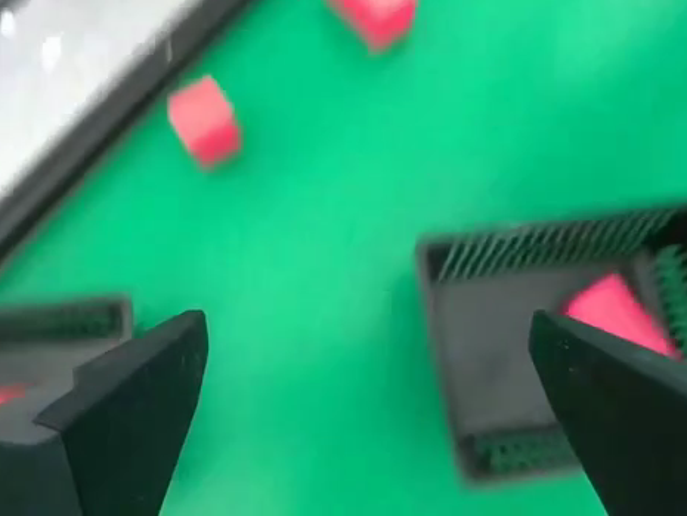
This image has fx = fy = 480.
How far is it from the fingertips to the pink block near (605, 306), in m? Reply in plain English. Distance from the fingertips to the pink block near (605, 306): 0.202 metres.
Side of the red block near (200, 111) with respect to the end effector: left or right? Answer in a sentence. With respect to the fingers, the red block near (200, 111) is located on the left.
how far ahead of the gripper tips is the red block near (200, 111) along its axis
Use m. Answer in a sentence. The forward offset of the red block near (200, 111) from the gripper's fingertips along the approach axis is 0.191 metres.
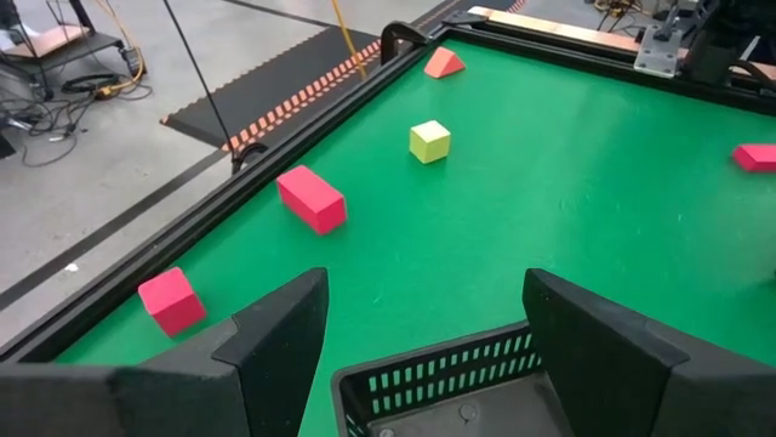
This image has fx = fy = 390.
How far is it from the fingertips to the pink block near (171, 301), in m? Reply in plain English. Distance from the fingertips to the pink block near (171, 301): 0.229 metres.
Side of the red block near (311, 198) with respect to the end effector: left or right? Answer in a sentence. With respect to the fingers, the red block near (311, 198) is located on the left.
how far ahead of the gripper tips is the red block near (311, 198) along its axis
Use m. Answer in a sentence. The forward offset of the red block near (311, 198) from the gripper's fingertips along the approach axis is 0.230 metres.
